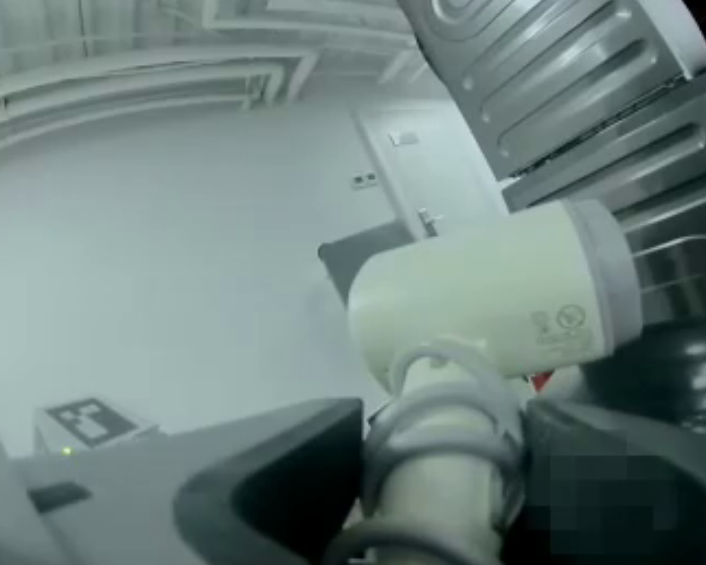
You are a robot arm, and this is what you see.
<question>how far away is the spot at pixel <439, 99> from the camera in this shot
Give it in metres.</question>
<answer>2.92</answer>
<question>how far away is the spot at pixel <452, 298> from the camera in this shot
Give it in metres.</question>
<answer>0.11</answer>
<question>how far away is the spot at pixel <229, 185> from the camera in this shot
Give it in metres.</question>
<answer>1.99</answer>
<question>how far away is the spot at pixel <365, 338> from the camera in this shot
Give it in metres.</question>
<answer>0.13</answer>
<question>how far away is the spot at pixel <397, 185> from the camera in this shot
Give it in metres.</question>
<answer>2.47</answer>
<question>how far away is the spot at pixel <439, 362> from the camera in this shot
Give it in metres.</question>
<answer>0.10</answer>
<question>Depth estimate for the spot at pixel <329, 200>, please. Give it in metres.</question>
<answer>2.22</answer>
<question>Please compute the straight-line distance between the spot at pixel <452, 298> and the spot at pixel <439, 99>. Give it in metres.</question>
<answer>3.45</answer>
